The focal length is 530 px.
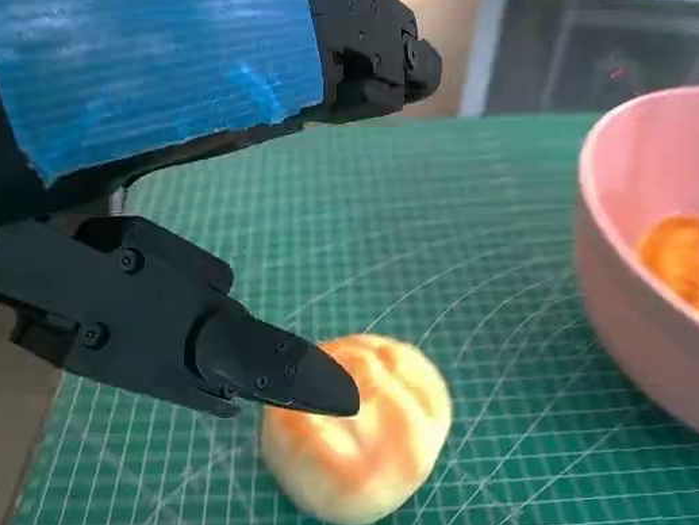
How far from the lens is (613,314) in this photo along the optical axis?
0.210 meters

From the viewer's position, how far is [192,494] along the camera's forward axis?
220 millimetres

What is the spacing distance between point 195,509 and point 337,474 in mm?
72

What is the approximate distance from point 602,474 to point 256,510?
0.492 feet

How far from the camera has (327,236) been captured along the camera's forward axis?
337 mm

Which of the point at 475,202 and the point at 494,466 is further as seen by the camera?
the point at 475,202

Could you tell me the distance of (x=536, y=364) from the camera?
27.3 centimetres

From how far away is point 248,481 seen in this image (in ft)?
0.738

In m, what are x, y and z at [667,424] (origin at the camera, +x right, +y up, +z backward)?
(0.149, -0.076, -0.250)

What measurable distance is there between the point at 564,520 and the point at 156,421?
0.598 ft

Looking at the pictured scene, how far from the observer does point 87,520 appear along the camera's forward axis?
210 mm

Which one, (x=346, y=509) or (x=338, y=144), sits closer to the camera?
(x=346, y=509)

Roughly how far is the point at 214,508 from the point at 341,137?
28.9cm

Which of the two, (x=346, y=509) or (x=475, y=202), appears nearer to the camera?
(x=346, y=509)

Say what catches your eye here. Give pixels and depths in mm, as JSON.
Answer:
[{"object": "bun", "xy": [358, 430], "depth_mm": 189}]

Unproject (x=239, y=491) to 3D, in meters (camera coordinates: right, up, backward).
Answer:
(-0.046, -0.096, -0.222)

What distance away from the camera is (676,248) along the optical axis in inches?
9.06

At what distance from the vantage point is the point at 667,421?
0.825 feet
